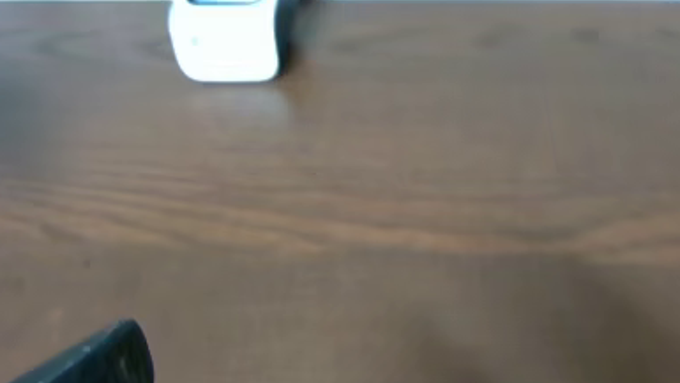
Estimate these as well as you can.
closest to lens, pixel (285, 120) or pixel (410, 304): pixel (410, 304)
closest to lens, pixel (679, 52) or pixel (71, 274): pixel (71, 274)
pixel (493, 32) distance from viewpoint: 52.6 cm
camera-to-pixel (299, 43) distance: 55.2 cm
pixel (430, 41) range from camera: 52.8 cm
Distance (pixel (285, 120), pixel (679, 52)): 35.2 cm
